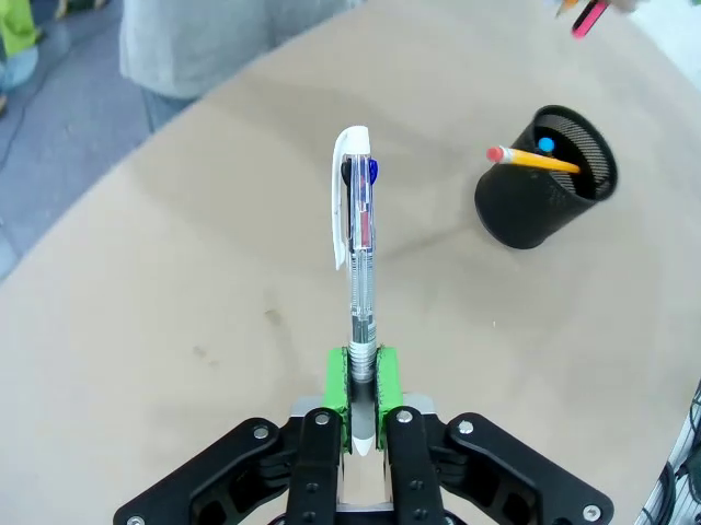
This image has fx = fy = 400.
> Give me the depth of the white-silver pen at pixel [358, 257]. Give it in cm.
About 12.3 centimeters from the camera.
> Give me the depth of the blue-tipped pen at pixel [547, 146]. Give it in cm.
About 25.2 centimeters from the camera.
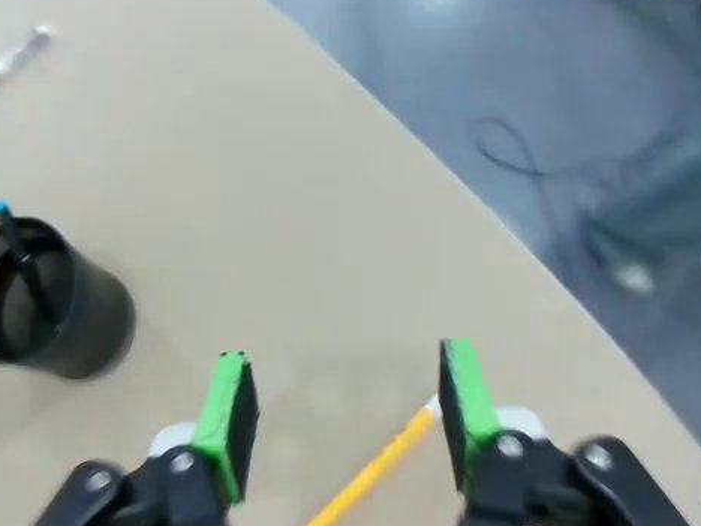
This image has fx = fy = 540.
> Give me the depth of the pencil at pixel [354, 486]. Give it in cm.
About 31.8 centimeters from the camera.
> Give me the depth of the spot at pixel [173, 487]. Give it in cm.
About 9.3 centimeters from the camera.
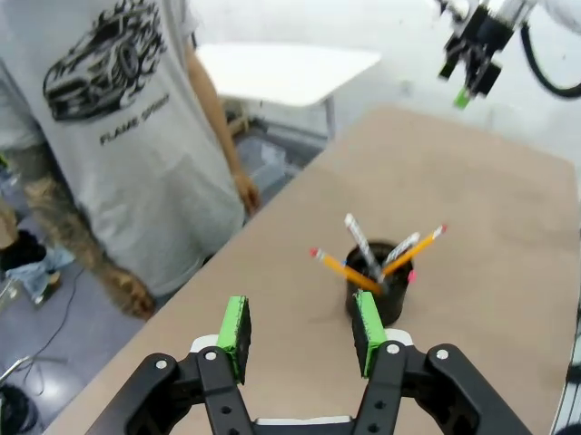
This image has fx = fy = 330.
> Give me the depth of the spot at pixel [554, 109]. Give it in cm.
About 121.2 centimeters from the camera.
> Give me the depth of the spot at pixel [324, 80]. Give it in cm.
About 102.9 centimeters from the camera.
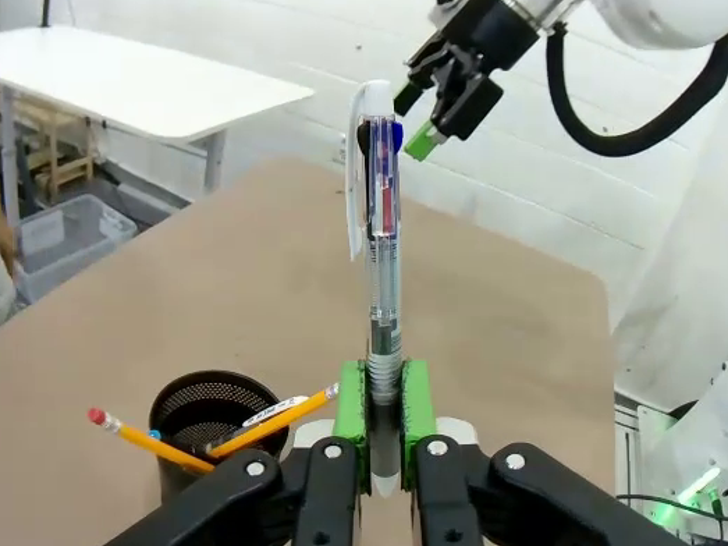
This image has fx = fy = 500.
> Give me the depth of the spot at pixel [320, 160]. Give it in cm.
About 189.3 centimeters from the camera.
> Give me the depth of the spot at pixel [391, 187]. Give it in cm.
About 11.7 centimeters from the camera.
